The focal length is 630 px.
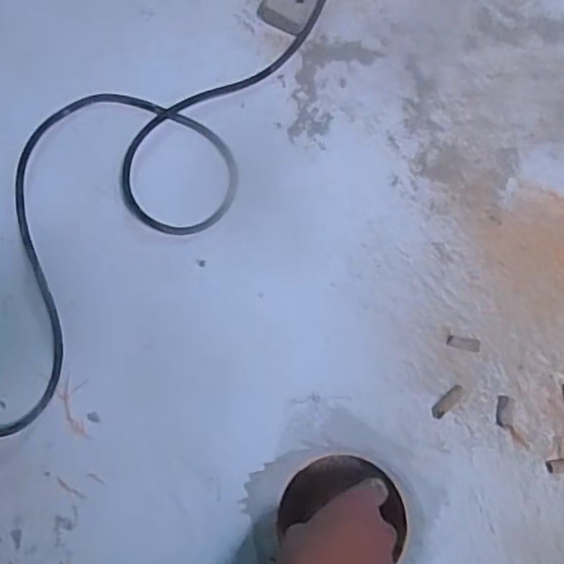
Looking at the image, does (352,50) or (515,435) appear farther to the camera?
(352,50)

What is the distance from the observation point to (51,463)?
51.0cm

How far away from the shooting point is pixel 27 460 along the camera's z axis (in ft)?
1.680

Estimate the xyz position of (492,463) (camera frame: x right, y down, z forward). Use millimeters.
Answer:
(167, 145, 505)

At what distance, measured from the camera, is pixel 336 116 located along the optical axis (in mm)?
571

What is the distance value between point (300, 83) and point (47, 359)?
33.0cm

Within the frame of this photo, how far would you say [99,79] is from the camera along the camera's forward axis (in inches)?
22.70

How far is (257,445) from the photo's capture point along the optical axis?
511 millimetres

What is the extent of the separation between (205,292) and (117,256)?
0.085 metres

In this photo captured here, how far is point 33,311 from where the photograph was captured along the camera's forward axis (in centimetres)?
53.4

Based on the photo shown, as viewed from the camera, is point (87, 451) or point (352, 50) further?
point (352, 50)

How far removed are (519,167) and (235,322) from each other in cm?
28.7

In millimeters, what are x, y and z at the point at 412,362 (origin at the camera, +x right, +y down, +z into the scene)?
(108, 66, 522)

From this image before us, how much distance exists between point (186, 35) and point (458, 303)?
348mm

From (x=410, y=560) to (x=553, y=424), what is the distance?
15.8 centimetres

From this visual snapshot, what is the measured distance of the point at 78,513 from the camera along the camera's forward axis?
503 millimetres

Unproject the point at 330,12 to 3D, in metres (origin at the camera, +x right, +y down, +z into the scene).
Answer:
(0.047, -0.257, 0.594)

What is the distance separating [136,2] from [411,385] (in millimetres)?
437

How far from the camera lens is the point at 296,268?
54.0cm

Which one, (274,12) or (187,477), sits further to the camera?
(274,12)

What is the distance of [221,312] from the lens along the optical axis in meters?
0.537
